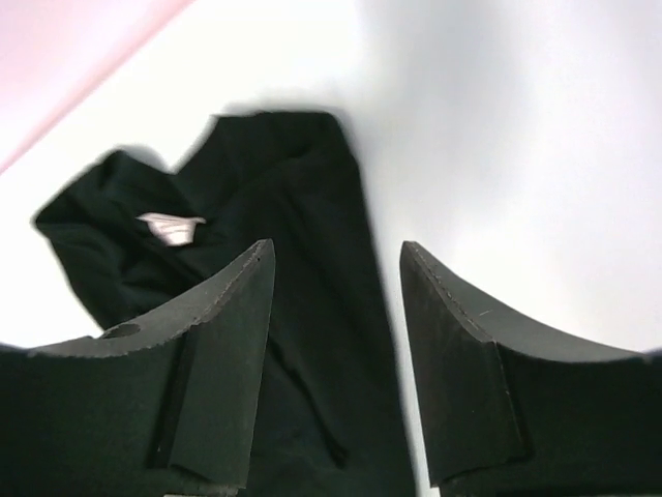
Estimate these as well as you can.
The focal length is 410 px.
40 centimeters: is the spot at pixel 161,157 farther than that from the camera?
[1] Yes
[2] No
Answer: [2]
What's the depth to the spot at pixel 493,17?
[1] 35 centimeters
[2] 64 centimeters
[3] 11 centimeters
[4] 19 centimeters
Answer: [4]
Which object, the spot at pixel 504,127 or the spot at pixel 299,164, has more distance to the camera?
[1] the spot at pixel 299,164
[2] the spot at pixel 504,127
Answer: [1]
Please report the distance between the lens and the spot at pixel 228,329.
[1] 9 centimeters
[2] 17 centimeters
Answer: [1]
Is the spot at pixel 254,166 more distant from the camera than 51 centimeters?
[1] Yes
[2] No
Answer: [2]
